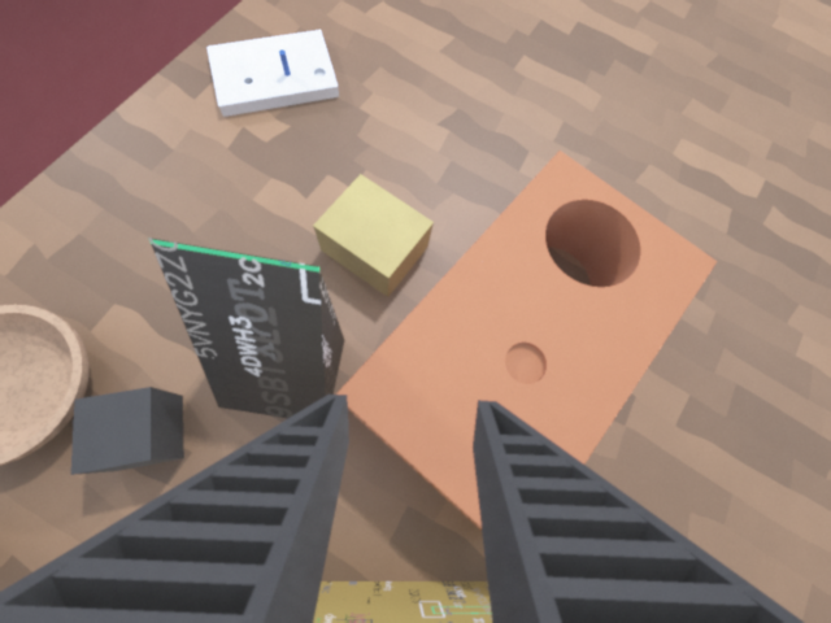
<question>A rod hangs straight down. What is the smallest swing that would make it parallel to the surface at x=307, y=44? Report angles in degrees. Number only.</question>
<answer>90</answer>
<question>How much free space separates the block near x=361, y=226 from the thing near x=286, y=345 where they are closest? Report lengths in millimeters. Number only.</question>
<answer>38</answer>
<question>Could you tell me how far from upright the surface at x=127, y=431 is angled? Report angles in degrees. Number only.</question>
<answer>90</answer>
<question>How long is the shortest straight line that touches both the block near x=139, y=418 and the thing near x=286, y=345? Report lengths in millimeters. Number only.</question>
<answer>19</answer>
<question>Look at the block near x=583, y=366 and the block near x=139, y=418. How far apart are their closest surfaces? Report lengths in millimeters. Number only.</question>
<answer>88</answer>
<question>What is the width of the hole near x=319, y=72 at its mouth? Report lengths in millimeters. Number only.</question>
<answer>9</answer>
